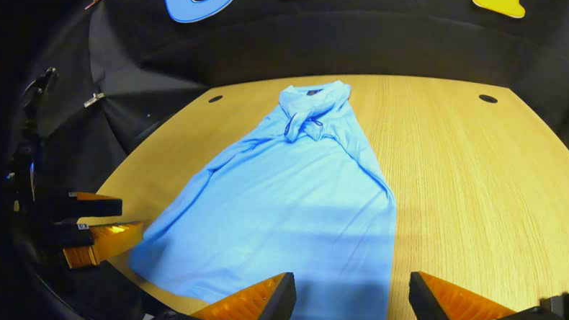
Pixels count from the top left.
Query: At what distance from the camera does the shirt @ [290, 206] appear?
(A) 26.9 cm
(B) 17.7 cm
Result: A
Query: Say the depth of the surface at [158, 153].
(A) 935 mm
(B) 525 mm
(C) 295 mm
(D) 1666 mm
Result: B
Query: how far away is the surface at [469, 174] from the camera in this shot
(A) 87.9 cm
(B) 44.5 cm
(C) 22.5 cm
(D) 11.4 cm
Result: C
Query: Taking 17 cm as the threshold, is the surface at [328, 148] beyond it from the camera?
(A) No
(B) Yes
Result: B
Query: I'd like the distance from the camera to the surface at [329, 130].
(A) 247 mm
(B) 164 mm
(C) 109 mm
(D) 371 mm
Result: D
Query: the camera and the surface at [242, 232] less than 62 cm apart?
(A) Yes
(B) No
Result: A
